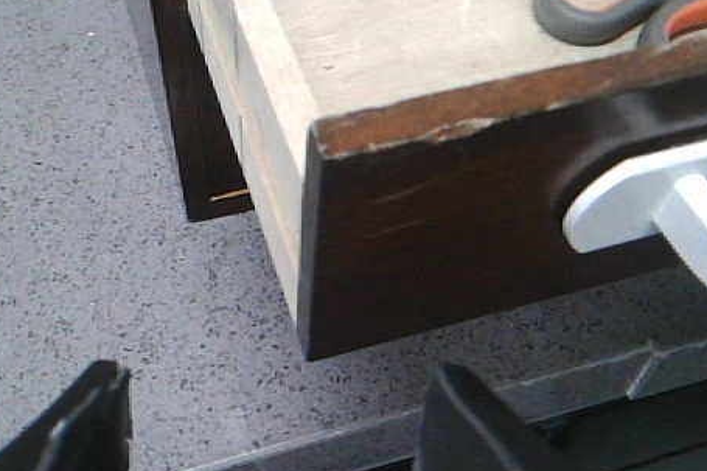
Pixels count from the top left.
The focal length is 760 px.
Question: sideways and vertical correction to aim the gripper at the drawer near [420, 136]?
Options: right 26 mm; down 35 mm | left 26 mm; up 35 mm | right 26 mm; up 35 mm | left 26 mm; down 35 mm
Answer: right 26 mm; up 35 mm

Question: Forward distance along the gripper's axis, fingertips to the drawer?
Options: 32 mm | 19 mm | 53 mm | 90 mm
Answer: 32 mm

